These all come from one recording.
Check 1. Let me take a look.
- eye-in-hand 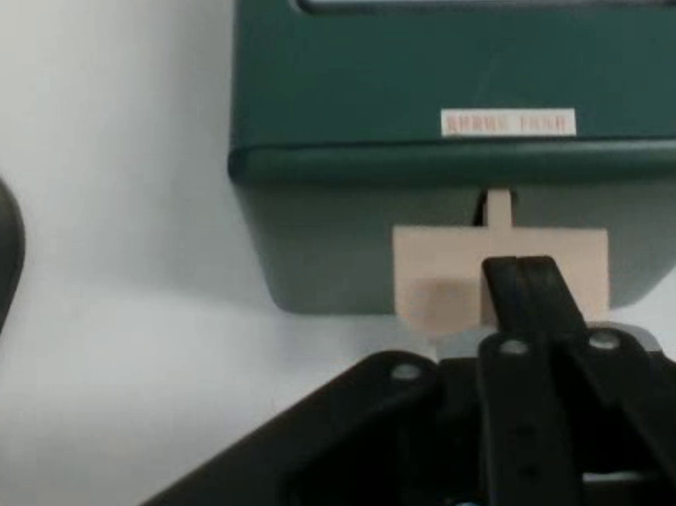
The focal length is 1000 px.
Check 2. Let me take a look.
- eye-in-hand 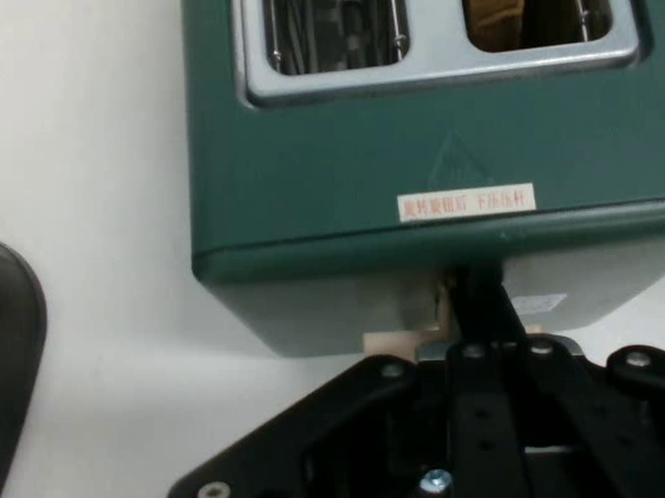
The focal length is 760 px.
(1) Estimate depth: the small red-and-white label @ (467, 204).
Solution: 0.155 m
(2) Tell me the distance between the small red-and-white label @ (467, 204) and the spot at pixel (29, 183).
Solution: 0.251 m
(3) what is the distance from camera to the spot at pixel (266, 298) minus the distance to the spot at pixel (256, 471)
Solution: 0.061 m
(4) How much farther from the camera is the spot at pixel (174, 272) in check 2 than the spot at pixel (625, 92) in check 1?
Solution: 0.108 m
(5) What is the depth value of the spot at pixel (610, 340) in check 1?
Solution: 0.150 m
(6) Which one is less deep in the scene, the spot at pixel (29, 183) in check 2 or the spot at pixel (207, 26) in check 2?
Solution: the spot at pixel (207, 26) in check 2
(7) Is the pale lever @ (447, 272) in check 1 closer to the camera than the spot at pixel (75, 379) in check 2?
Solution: yep
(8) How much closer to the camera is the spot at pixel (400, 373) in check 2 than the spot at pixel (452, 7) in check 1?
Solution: 0.080 m
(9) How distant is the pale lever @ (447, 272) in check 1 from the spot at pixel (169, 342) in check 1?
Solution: 0.171 m
